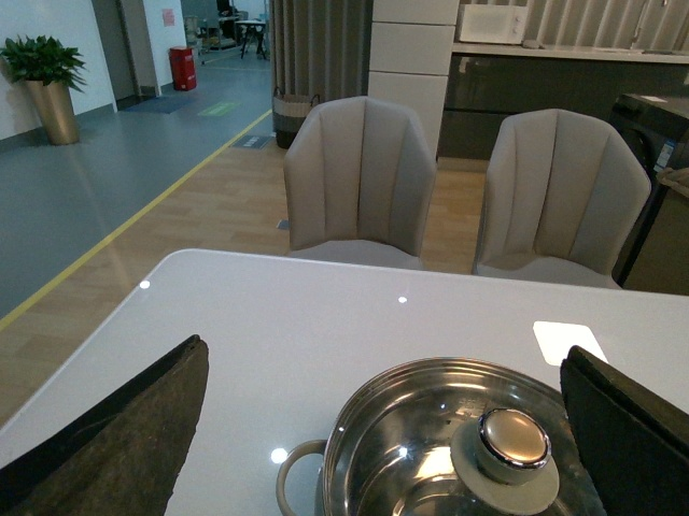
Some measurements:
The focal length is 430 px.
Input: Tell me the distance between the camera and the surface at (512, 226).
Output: I'd say 56.2 in.
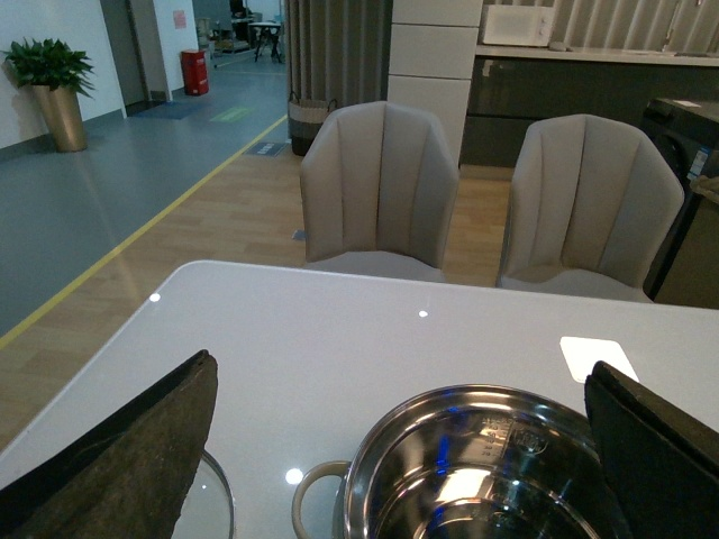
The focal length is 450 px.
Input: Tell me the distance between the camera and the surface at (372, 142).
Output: I'd say 55.6 in.
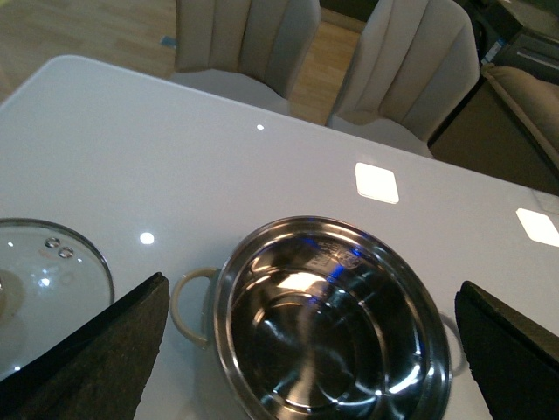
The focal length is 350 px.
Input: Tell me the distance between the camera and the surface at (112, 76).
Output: I'd say 27.1 in.
